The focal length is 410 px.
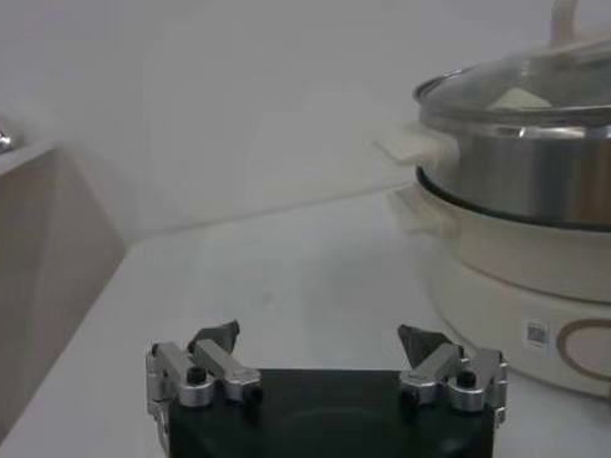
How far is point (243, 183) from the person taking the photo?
71.8 cm

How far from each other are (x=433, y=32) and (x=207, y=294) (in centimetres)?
51.7

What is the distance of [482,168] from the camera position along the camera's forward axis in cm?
27.6

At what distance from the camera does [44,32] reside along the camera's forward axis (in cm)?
59.2

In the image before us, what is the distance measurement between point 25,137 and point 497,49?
759 mm

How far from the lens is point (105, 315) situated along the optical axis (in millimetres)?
529

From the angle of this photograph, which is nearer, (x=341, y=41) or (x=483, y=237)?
(x=483, y=237)

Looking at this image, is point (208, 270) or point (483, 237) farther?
point (208, 270)

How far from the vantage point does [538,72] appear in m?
0.42

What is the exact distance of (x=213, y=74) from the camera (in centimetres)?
63.6

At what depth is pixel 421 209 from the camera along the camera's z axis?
342 mm

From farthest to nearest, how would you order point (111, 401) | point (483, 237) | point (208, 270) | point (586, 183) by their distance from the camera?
point (208, 270), point (111, 401), point (483, 237), point (586, 183)

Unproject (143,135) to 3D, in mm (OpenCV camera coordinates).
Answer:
(-265, -154, 668)

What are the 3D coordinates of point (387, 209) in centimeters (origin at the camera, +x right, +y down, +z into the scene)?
(13.3, -3.1, 66.3)

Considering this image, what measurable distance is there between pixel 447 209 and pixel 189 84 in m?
0.48

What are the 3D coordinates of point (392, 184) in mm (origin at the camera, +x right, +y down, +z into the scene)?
(157, -79, 740)

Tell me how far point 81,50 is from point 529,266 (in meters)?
0.66

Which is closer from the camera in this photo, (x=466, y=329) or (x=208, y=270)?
(x=466, y=329)

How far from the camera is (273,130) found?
68.1 cm

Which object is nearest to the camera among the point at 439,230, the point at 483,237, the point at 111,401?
the point at 483,237

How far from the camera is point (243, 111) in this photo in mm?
664

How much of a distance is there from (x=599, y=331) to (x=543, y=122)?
14.8 cm
